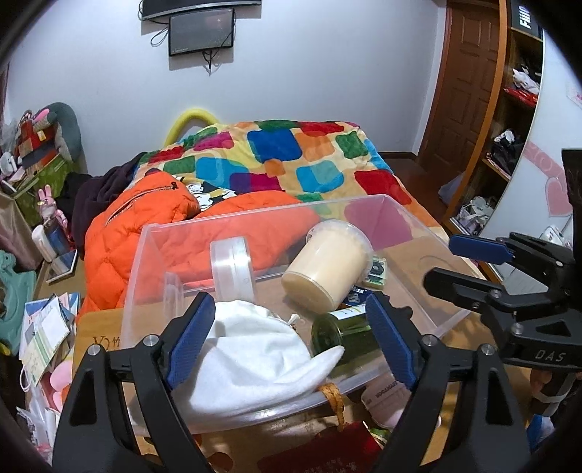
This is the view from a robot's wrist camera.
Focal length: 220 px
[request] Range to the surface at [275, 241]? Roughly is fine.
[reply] 210 mm
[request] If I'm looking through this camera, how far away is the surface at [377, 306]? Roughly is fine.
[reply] 98 mm
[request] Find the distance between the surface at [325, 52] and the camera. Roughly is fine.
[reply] 1186 mm
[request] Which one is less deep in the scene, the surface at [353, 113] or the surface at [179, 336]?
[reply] the surface at [179, 336]
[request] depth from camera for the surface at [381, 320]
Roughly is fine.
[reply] 90 mm
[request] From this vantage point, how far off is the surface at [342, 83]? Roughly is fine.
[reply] 1411 mm
